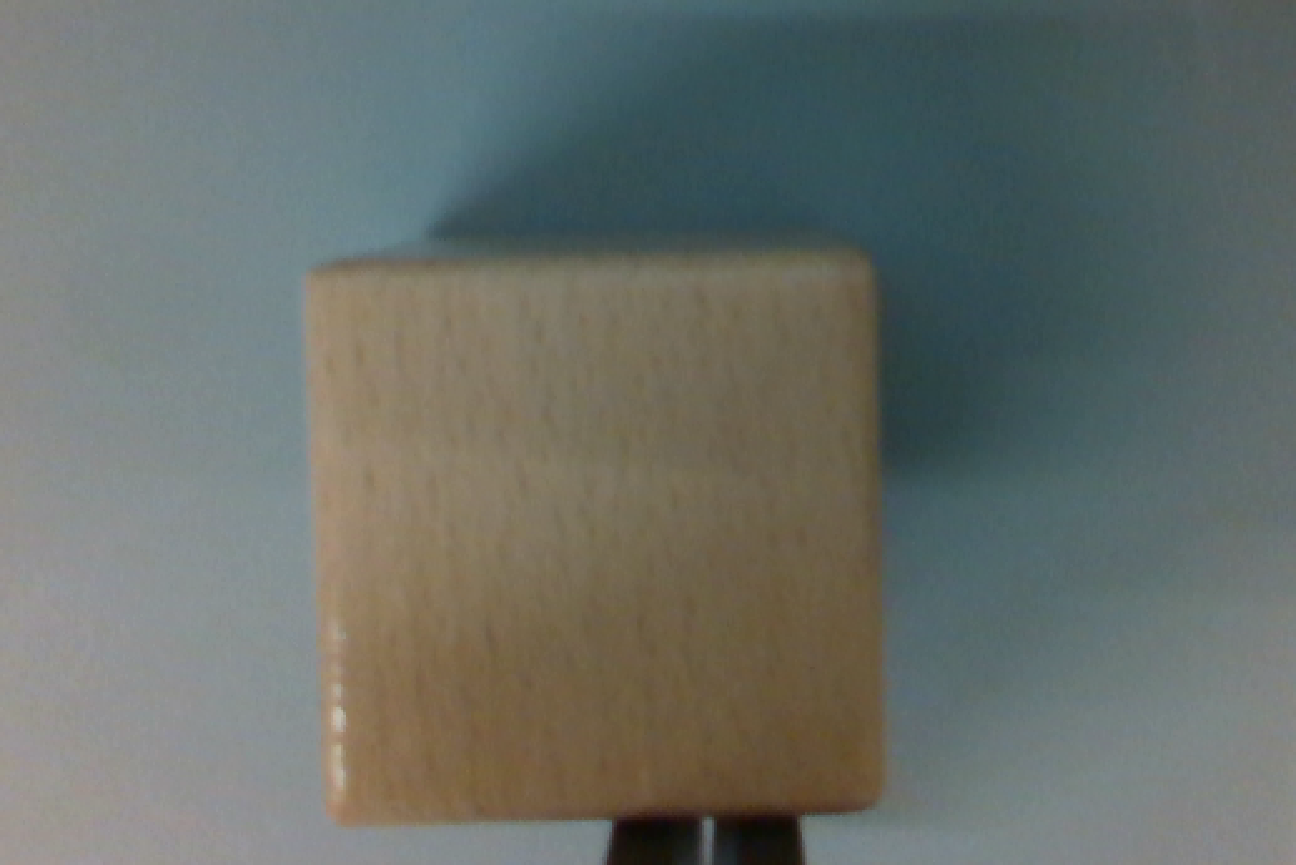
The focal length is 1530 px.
[request] What is the depth value of the wooden cube @ 597,462?
Options: 67 millimetres | 115 millimetres
[reply] 115 millimetres
[request] Is the width of the wooden cube @ 597,462 above 90 millimetres?
Options: No | Yes
[reply] No
